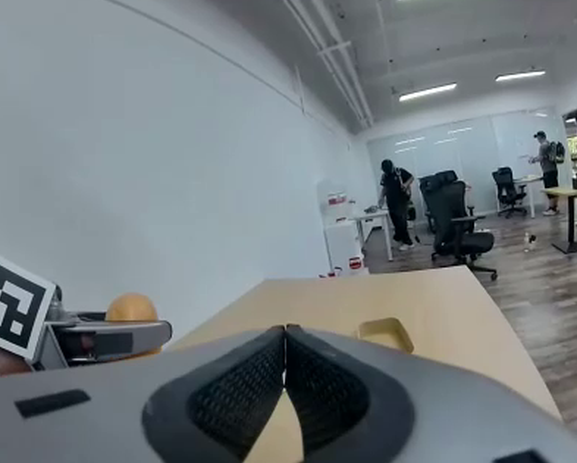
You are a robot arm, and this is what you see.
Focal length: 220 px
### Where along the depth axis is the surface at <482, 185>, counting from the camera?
~148.3 inches.

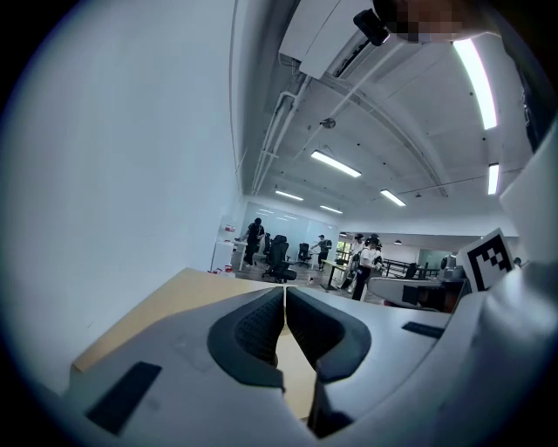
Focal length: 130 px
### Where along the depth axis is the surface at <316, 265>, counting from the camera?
~197.7 inches.

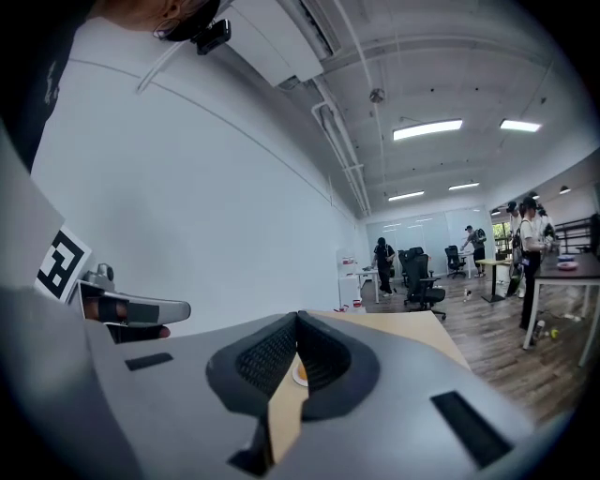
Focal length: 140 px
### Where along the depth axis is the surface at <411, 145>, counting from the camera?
~97.0 inches.

